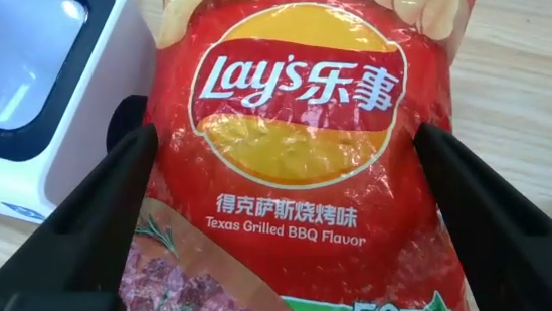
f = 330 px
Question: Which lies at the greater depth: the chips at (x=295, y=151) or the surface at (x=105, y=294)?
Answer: the chips at (x=295, y=151)

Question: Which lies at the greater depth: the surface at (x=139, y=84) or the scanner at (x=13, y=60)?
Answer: the surface at (x=139, y=84)

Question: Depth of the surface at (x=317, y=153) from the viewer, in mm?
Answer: 110 millimetres

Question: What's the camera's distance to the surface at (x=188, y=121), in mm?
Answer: 114 millimetres

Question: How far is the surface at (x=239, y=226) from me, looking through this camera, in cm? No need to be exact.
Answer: 11 centimetres

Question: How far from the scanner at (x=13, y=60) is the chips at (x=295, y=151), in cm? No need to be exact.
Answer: 13 centimetres

